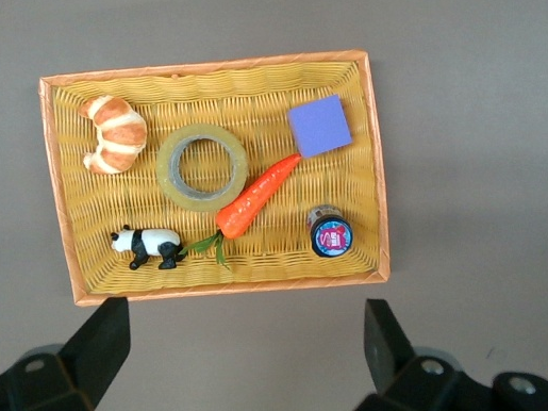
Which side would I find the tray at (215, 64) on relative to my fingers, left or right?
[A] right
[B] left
B
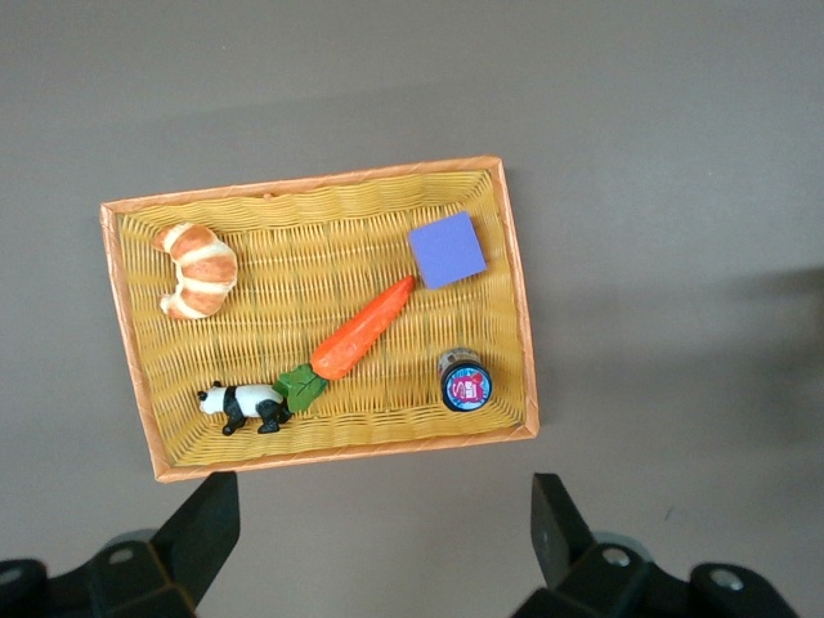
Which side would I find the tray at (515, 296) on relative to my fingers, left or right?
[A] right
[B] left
A
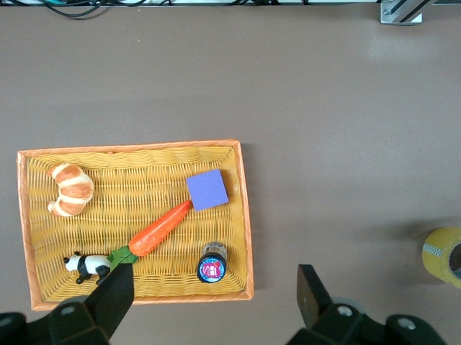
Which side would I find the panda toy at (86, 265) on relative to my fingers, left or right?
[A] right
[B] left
B
